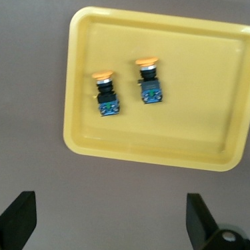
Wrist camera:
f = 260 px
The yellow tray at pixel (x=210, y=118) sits 48.9 cm from the camera.
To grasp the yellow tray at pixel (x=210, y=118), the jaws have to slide right.
